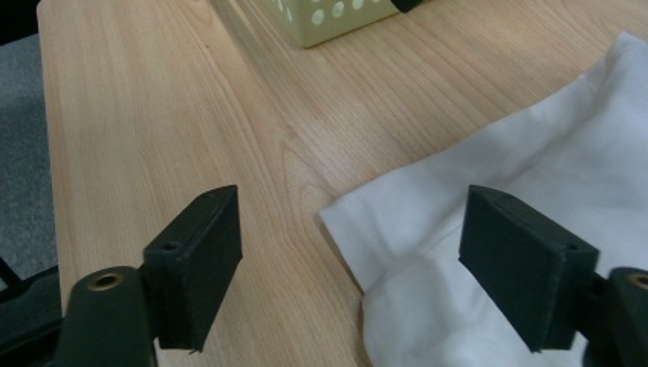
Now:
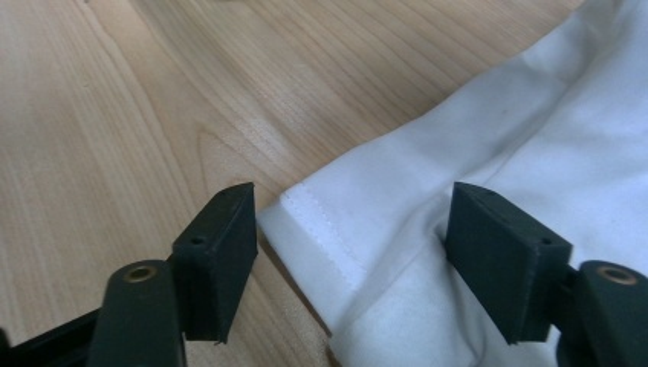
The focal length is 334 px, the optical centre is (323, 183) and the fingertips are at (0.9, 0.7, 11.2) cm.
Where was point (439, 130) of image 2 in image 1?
[458, 161]
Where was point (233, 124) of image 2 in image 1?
[307, 145]
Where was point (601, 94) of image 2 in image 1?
[579, 146]
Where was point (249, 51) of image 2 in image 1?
[321, 90]
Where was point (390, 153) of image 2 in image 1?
[419, 175]
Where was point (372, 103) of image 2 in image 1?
[409, 137]
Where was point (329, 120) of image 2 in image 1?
[376, 147]
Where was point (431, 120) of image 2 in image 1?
[453, 153]
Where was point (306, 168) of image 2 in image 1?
[357, 182]
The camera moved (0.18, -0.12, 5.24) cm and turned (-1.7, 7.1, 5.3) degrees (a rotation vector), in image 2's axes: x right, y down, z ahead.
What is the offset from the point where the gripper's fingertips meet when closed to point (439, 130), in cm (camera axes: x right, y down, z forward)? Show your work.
Same point in image 1: (458, 161)
Lens distortion: small
With the camera's turn undone = (458, 161) rotated by (1.7, -7.1, -5.3) degrees = (409, 142)
Disparity in x = 409 - 439 = -30 px
Pixels from centre = 409 - 323 = 86 px
Depth = (focal length * move right - pixels from centre * move ahead) / disparity = (334 * 0.18 - 86 * 5.24) / (-30) = (60.12 - 450.64) / (-30) = -390.52 / (-30) = 13.0 cm
Right of the camera = (x - centre x) * depth / focal length = (439 - 323) * 13.0 / 334 = 4.5 cm
Down from the camera = (y - centre y) * depth / focal length = (130 - 183) * 13.0 / 334 = -2.1 cm
Offset = (right, down, depth) - fingertips = (4.5, -2.1, 13.0) - (0.9, 0.7, 11.2) = (3.6, -2.8, 1.8) cm
Is that point where the fingertips would close? no
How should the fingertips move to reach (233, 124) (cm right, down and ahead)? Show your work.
Same point in image 1: (307, 145)
Lens distortion: small
With the camera's turn undone = (307, 145) rotated by (1.7, -7.1, -5.3) degrees = (261, 138)
Disparity in x = 261 - 233 = 28 px
Pixels from centre = 261 - 323 = -62 px
Depth = (focal length * move right - pixels from centre * move ahead) / disparity = (334 * 0.18 - (-62) * 5.24) / 28 = (60.12 - (-324.88)) / 28 = 385 / 28 = 13.8 cm
Right of the camera = (x - centre x) * depth / focal length = (233 - 323) * 13.8 / 334 = -3.7 cm
Down from the camera = (y - centre y) * depth / focal length = (124 - 183) * 13.8 / 334 = -2.4 cm
Offset = (right, down, depth) - fingertips = (-3.7, -2.4, 13.8) - (0.9, 0.7, 11.2) = (-4.6, -3.1, 2.6) cm
Is that point where the fingertips would close? no
